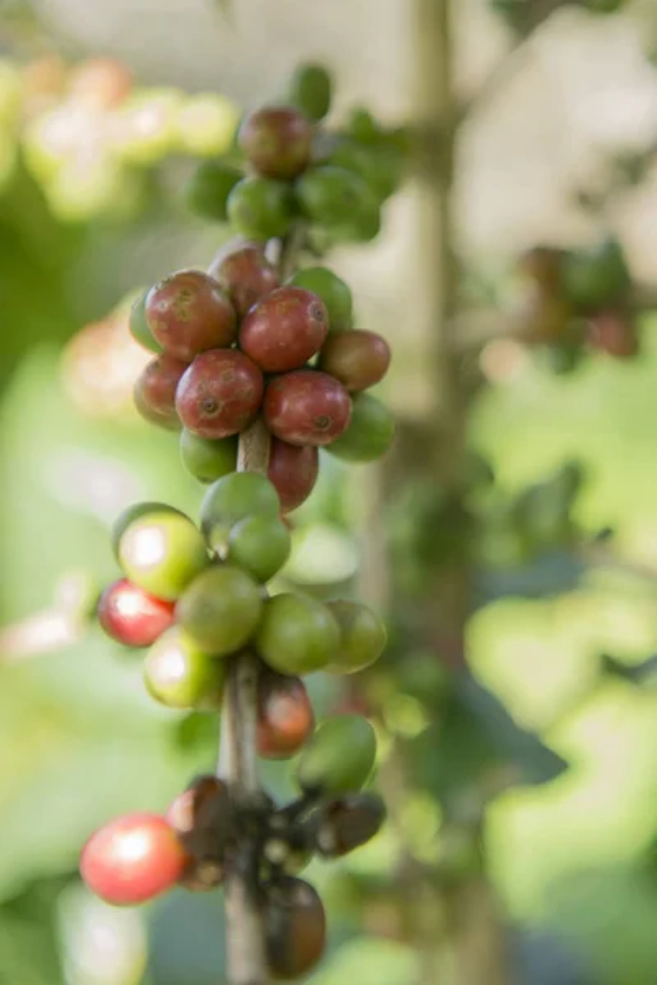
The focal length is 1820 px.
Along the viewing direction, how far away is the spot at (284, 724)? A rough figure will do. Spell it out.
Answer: twenty-nine centimetres
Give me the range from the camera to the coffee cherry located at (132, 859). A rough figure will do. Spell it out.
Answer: twenty-eight centimetres
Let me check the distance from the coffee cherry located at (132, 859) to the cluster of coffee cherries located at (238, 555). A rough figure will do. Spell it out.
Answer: five centimetres
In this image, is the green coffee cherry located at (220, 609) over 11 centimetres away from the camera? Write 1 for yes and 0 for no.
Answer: 1
